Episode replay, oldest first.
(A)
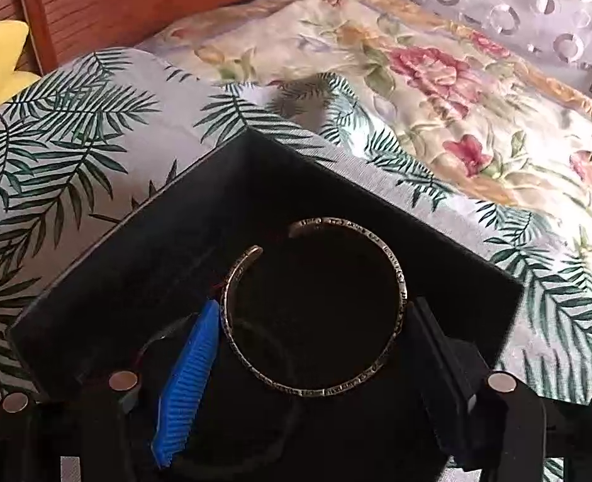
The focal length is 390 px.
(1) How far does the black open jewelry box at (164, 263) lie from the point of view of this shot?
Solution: Along the camera's viewing axis, the black open jewelry box at (164, 263) is 0.154 m out.
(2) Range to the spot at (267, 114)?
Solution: The distance from the camera to the spot at (267, 114) is 0.253 m.
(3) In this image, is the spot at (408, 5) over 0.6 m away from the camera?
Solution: yep
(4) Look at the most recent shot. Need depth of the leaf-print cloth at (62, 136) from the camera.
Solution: The depth of the leaf-print cloth at (62, 136) is 0.236 m.
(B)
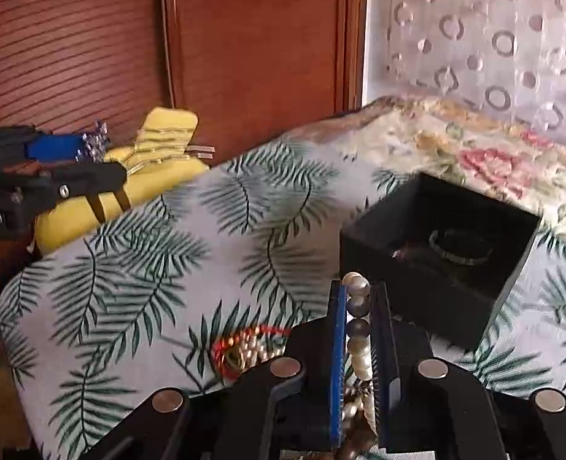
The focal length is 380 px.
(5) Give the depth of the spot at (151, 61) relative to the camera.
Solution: The camera is separated from the spot at (151, 61) by 0.867 m.
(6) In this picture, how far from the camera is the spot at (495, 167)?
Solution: From where the picture was taken, the spot at (495, 167) is about 1.023 m away.
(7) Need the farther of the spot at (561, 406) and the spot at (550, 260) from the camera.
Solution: Of the spot at (561, 406) and the spot at (550, 260), the more remote from the camera is the spot at (550, 260).
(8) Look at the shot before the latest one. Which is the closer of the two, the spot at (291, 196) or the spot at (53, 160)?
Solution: Comparing how far the spot at (291, 196) and the spot at (53, 160) are from the camera, the nearer is the spot at (291, 196).
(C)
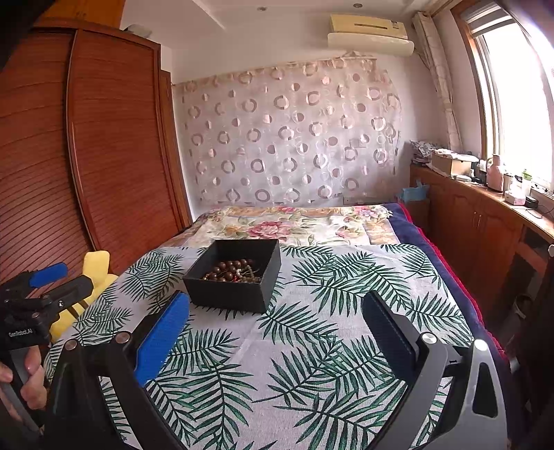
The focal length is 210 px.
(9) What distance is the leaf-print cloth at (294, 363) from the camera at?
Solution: The leaf-print cloth at (294, 363) lies at roughly 0.212 m from the camera.
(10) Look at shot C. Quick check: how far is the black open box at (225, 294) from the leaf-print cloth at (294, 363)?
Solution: The vector from the black open box at (225, 294) to the leaf-print cloth at (294, 363) has a length of 0.138 m.
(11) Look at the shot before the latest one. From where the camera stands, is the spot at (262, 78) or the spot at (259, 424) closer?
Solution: Of the spot at (262, 78) and the spot at (259, 424), the shallower in depth is the spot at (259, 424).
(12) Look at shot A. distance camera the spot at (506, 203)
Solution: The distance between the lens and the spot at (506, 203) is 0.597 m.
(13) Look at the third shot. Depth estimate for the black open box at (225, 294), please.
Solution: Along the camera's viewing axis, the black open box at (225, 294) is 0.292 m out.
